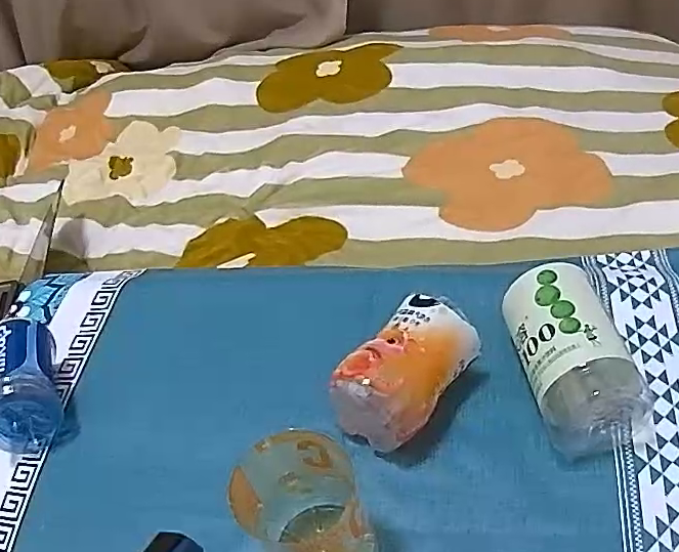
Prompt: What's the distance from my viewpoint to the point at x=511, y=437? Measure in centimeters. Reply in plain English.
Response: The point at x=511, y=437 sits about 35.2 cm away.

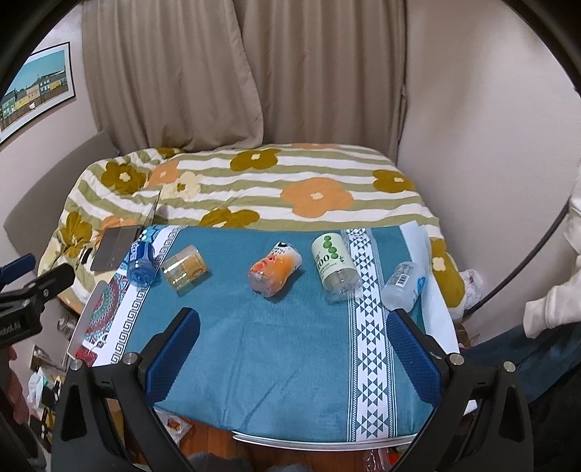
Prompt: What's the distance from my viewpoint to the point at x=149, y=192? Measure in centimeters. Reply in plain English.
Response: The point at x=149, y=192 sits about 101.1 cm away.

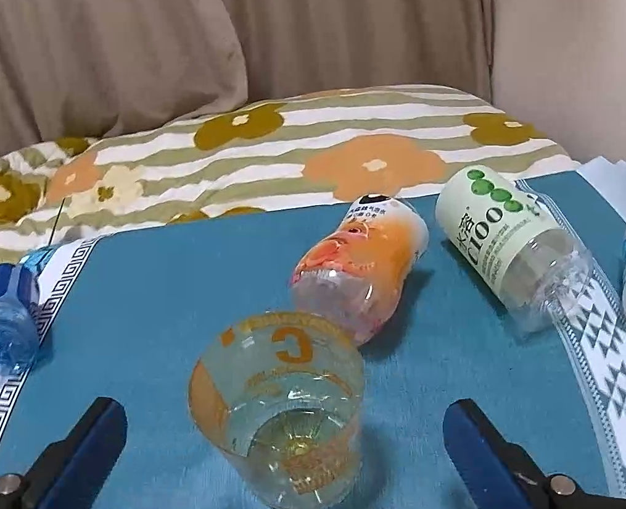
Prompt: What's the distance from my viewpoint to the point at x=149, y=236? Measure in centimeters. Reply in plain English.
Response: The point at x=149, y=236 sits about 34.7 cm away.

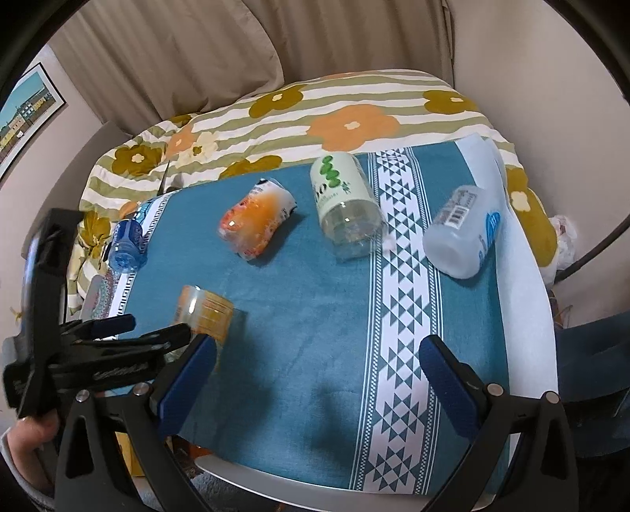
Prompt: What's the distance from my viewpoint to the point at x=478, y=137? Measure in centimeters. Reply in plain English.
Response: The point at x=478, y=137 sits about 24.4 cm away.

